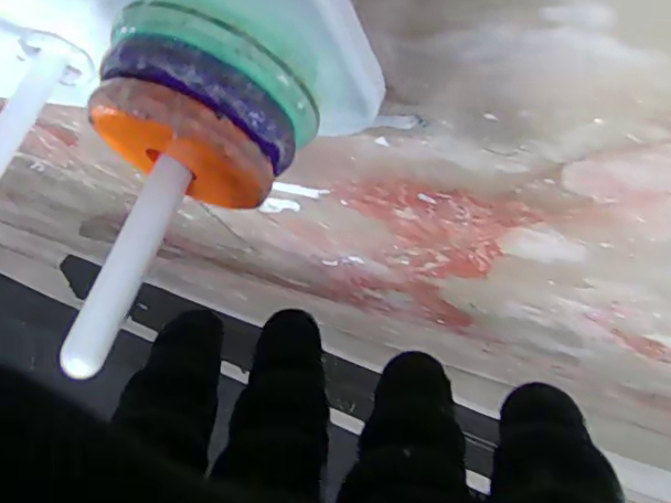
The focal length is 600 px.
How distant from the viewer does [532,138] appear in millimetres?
160

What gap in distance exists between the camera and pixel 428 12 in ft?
0.41

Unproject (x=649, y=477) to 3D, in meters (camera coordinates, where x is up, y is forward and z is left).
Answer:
(-0.148, 0.455, -0.203)

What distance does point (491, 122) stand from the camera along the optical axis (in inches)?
6.22

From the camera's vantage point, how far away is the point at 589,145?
156 mm

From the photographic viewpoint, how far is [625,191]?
0.17 m

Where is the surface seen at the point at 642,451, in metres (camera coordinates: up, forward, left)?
(-0.124, 0.427, -0.188)

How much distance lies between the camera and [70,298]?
704 millimetres

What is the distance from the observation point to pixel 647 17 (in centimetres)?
11.0

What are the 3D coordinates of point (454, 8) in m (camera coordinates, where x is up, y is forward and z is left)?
(0.048, 0.120, -0.023)

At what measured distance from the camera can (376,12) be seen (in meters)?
0.13

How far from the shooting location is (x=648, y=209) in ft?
0.58
